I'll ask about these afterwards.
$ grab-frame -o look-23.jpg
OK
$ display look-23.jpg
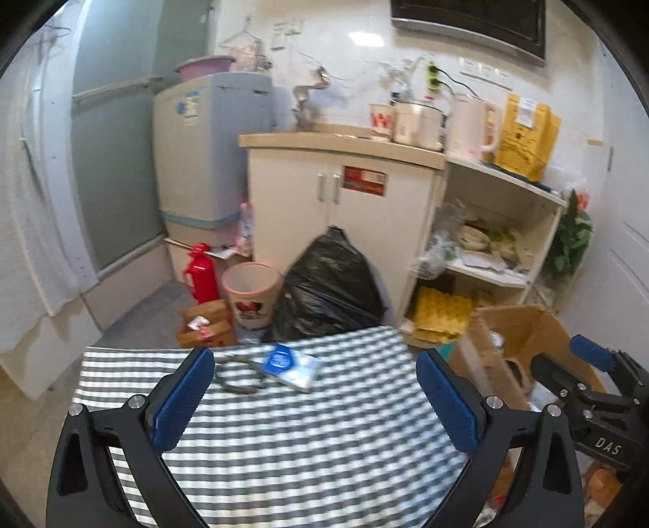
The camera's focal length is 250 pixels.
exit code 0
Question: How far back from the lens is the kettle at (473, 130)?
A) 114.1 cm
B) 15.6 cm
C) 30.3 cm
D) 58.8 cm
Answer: D) 58.8 cm

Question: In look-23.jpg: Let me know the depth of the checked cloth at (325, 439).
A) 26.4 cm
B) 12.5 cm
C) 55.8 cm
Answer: A) 26.4 cm

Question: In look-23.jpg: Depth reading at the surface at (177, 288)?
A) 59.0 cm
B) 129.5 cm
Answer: B) 129.5 cm

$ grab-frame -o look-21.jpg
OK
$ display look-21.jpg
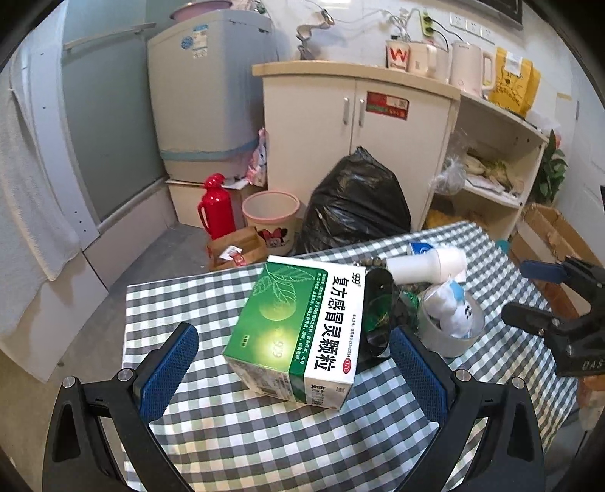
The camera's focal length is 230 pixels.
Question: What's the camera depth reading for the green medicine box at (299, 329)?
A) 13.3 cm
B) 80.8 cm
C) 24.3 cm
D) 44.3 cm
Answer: A) 13.3 cm

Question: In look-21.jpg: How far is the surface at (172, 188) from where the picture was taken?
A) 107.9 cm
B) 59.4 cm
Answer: A) 107.9 cm

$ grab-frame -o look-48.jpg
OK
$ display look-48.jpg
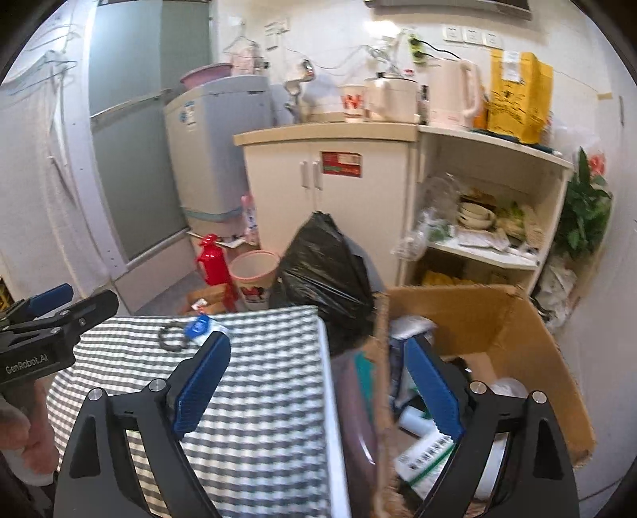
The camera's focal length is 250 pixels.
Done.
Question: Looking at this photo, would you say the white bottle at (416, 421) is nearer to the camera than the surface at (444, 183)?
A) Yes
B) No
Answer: A) Yes

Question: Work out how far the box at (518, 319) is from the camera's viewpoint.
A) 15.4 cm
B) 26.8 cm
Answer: B) 26.8 cm

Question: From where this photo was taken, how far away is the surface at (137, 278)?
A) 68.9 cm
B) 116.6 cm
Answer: B) 116.6 cm

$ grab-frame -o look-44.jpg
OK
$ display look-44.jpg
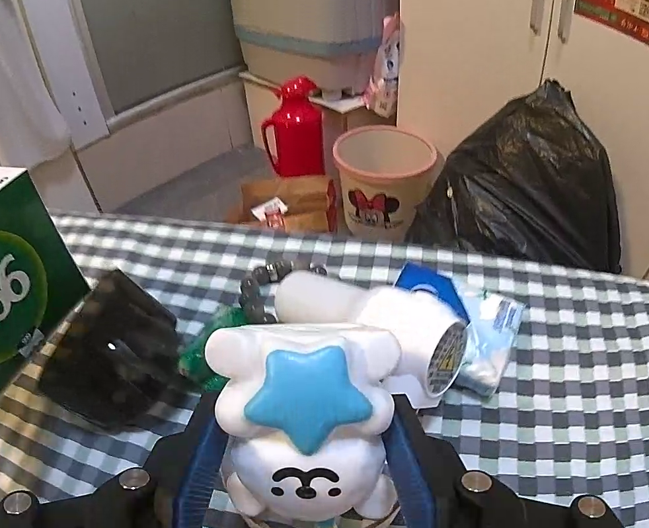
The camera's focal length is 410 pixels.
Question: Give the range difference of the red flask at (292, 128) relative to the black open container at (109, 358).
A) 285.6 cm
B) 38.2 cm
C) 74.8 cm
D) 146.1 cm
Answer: C) 74.8 cm

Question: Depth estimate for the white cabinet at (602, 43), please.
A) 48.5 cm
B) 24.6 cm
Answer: A) 48.5 cm

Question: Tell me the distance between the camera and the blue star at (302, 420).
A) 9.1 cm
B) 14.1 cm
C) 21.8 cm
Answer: A) 9.1 cm

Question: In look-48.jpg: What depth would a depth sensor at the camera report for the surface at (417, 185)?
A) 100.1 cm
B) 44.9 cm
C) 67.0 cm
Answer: C) 67.0 cm

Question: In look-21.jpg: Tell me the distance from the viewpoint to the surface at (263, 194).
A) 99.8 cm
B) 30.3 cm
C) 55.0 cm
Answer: A) 99.8 cm

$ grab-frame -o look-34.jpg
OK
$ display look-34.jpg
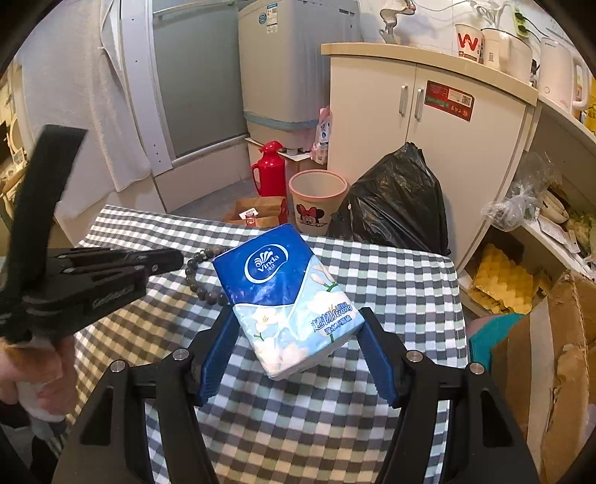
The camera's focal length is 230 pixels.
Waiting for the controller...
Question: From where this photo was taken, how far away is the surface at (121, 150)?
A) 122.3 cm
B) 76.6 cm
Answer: B) 76.6 cm

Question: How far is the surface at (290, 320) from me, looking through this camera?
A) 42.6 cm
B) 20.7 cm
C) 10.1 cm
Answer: C) 10.1 cm

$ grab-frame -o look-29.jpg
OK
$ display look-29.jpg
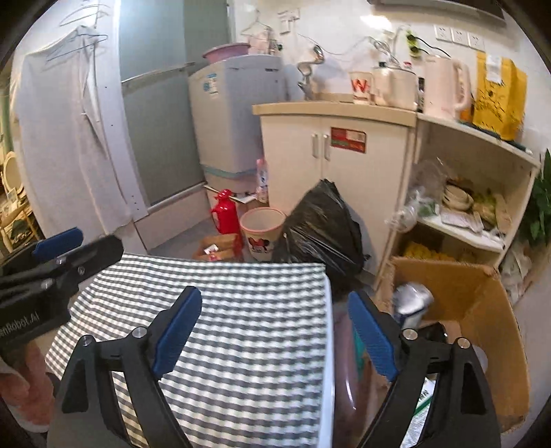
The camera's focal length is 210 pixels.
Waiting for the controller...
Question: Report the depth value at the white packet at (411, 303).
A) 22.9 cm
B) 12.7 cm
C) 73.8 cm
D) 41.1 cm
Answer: A) 22.9 cm

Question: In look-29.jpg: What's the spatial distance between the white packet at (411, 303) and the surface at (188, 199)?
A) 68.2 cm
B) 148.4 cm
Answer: B) 148.4 cm

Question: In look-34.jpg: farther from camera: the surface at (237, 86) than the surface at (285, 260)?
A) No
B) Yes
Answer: B) Yes

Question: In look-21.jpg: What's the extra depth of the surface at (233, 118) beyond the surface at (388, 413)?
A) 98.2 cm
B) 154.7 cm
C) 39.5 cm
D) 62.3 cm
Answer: D) 62.3 cm

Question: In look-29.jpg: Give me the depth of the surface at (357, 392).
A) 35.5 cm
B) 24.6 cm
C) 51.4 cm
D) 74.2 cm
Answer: B) 24.6 cm

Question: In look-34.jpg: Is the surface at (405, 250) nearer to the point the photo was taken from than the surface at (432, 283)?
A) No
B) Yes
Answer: A) No

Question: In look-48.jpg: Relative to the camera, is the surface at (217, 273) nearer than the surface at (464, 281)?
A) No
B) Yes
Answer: A) No

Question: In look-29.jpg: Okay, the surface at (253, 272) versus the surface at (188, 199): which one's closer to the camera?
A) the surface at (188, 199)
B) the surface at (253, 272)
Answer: B) the surface at (253, 272)

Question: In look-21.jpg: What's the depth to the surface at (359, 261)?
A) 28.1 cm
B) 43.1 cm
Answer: A) 28.1 cm

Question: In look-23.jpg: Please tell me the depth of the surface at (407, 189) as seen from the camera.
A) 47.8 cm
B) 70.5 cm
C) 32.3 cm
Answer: B) 70.5 cm

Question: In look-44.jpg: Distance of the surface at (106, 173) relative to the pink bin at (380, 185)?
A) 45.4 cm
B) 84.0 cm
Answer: B) 84.0 cm

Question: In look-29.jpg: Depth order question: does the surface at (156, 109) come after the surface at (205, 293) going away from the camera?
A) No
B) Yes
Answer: B) Yes

